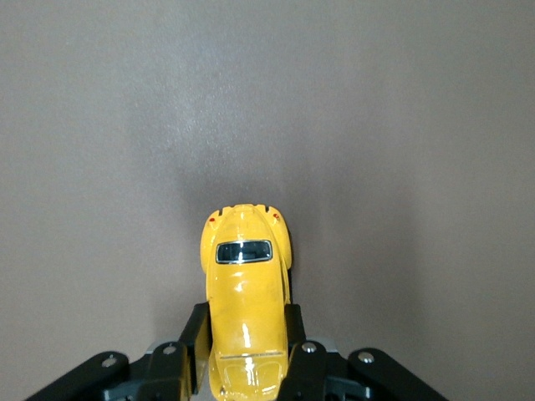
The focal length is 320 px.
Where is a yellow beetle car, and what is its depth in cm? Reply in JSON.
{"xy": [246, 251], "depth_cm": 15.1}
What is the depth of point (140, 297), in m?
0.18
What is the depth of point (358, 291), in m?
0.19
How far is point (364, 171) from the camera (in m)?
0.18
